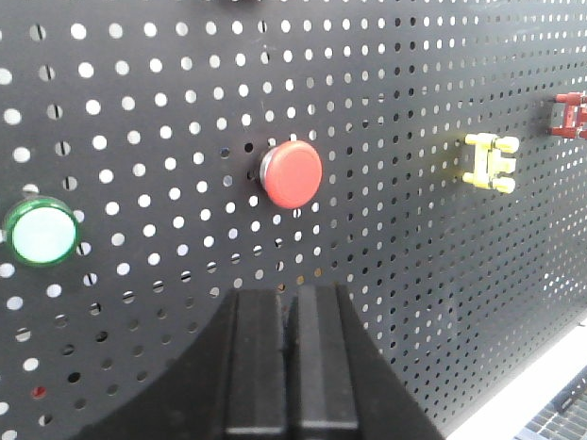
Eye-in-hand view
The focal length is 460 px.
> Which is closer: the spot at <291, 88>, the spot at <466, 38>?
the spot at <291, 88>
> Based on this photo, what's the distance between the spot at <291, 88> and the spot at <466, 38>?
18.0 cm
> Note to self: check how much farther the spot at <287, 238> is from the camera than the spot at <420, 418>.
22.7 cm
